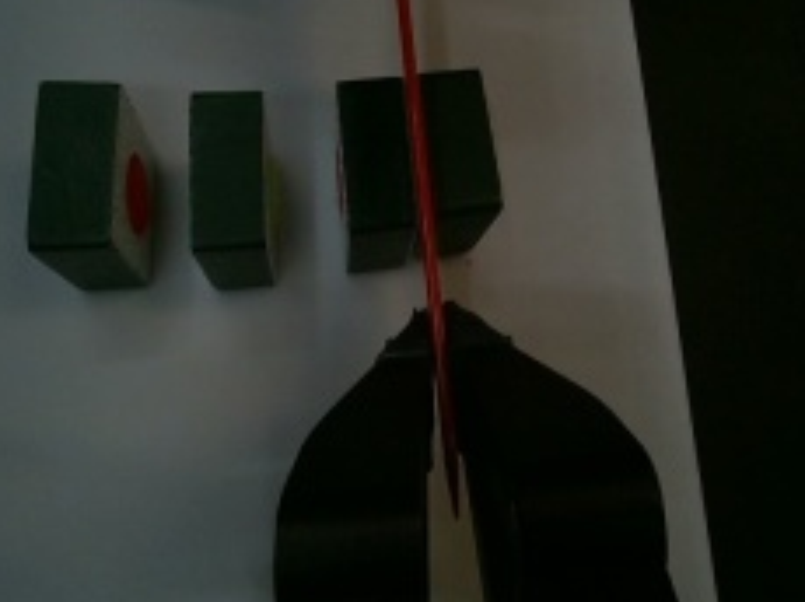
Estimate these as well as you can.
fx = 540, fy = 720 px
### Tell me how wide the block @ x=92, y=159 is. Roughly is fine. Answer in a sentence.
It's about 0.03 metres across.

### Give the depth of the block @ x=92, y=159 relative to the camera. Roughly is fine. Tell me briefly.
0.14 metres, roughly.

